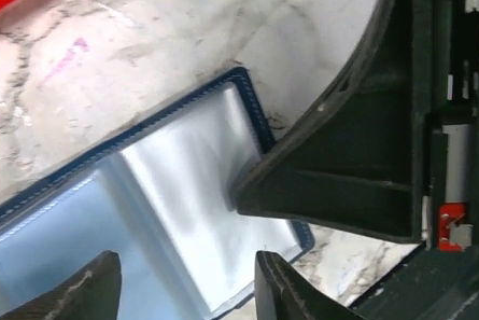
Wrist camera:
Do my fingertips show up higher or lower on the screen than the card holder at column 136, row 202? In the image, the fingertips appear lower than the card holder at column 136, row 202.
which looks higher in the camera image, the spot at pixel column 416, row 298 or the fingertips In the camera image, the fingertips appear higher than the spot at pixel column 416, row 298.
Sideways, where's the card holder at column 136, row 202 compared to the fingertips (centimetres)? It comes to 2.4 centimetres left.
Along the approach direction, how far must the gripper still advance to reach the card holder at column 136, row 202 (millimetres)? The card holder at column 136, row 202 is 45 millimetres ahead.
